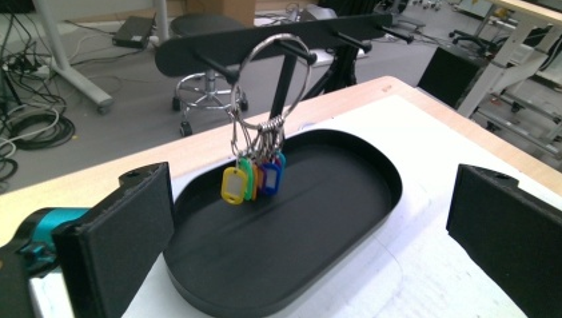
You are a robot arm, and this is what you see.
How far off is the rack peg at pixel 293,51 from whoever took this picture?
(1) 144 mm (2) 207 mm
(2)
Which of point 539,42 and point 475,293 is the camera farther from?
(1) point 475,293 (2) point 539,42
(2)
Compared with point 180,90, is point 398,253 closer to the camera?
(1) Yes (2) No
(1)
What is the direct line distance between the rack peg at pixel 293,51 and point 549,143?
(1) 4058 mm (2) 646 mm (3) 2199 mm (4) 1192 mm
(3)
